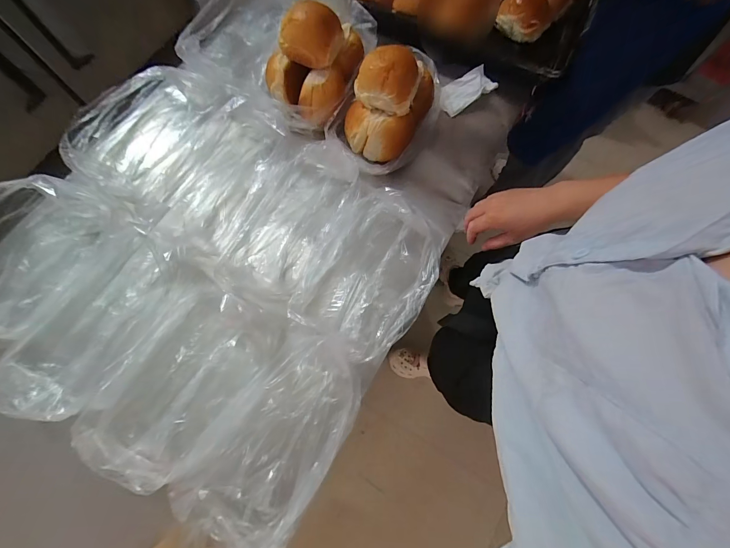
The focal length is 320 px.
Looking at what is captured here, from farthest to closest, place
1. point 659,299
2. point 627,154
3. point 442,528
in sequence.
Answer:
point 627,154 → point 442,528 → point 659,299

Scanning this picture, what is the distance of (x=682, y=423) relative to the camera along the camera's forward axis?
0.16 m

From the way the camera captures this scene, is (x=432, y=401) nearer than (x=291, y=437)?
No

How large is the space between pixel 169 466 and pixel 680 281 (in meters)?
0.69

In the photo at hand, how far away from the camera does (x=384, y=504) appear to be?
1154 mm

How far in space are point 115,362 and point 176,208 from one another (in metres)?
0.34

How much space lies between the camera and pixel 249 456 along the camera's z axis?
55.2 cm

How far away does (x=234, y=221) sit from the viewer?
693 mm

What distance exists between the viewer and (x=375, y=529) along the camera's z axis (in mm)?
1121

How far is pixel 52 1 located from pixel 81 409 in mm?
1672

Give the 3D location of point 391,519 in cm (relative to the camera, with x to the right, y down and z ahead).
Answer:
(9.2, 86.0, 113.7)

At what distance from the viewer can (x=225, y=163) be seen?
0.75 metres

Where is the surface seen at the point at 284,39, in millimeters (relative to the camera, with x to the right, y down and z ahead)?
(-166, -481, 666)

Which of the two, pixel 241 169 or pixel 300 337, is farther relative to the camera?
pixel 241 169

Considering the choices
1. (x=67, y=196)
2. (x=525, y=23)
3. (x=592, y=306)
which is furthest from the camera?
(x=525, y=23)

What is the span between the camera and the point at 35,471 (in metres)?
0.54

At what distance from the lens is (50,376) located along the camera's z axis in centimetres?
57.5

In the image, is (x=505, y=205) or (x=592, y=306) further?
(x=505, y=205)

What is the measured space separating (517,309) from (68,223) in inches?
34.04

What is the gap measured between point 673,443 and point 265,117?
77.6 centimetres

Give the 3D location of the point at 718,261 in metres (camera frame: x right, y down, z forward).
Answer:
(0.200, -0.007, 0.183)

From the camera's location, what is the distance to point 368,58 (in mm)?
615

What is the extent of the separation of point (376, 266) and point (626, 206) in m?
0.46
